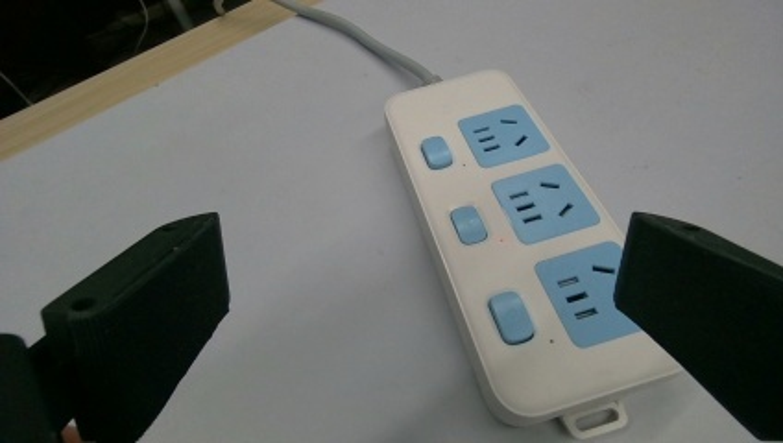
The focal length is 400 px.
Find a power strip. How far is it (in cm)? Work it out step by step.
Pixel: (523, 235)
Edges: (445, 289), (607, 218)
Span in the image = √((607 - 445)² + (289 - 218)²) = 177 px
Physical span ≈ 7.1 cm
Distance from the camera = focal length · physical span / span in the image = 400 · 7.1 / 177 = 16.0 cm
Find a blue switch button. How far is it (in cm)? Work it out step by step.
Pixel: (506, 307)
Edges: (502, 294), (521, 342)
Span in the image = √((521 - 502)² + (342 - 294)²) = 52 px
Physical span ≈ 1.8 cm
Distance from the camera = focal length · physical span / span in the image = 400 · 1.8 / 52 = 13.8 cm
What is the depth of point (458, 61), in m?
0.27
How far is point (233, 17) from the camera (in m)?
0.37
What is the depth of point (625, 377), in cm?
12.8
